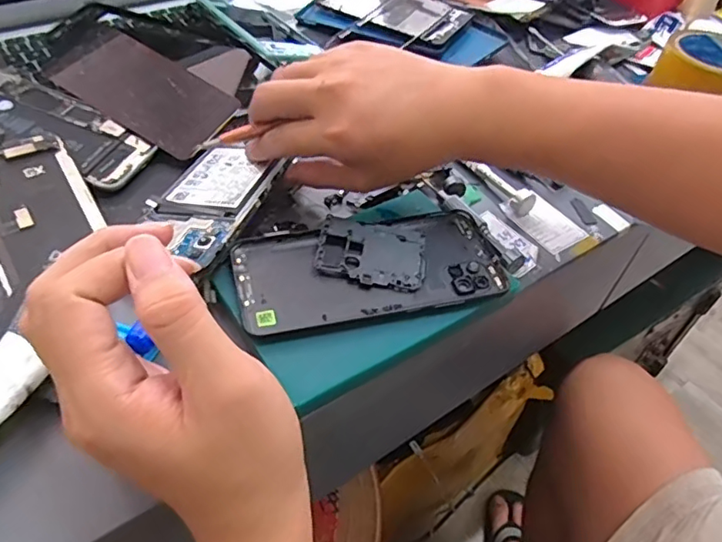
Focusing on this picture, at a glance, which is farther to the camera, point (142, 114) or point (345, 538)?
point (345, 538)

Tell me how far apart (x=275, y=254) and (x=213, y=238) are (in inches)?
1.52

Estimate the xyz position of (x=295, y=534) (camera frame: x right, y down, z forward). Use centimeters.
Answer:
(-2.8, 11.2, 23.6)

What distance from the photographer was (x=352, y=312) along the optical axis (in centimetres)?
32.6

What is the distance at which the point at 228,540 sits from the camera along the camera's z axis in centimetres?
22.2

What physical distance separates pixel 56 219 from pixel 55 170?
0.136 ft

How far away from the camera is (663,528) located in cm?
47.0

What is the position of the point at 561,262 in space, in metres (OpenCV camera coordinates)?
(0.141, -0.006, 0.393)

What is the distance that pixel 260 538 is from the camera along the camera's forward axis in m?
0.22

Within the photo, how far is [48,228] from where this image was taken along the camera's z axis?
0.35 meters

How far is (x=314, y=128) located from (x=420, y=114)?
0.07 meters

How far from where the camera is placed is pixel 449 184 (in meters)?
0.43

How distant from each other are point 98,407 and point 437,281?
8.22 inches

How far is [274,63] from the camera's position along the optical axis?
480mm

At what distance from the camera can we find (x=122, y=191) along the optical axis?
15.49 inches

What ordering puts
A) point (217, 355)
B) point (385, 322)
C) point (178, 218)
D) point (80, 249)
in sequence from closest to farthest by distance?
1. point (217, 355)
2. point (80, 249)
3. point (385, 322)
4. point (178, 218)

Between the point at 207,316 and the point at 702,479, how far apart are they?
497 millimetres

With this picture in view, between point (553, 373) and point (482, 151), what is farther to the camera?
point (553, 373)

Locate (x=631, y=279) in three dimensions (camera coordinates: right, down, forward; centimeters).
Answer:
(28.4, 0.8, 58.5)

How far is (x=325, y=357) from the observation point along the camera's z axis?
1.017 feet

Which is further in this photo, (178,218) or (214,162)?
(214,162)

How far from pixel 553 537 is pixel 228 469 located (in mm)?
513

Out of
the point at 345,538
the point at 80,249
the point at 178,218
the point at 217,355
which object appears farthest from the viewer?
the point at 345,538
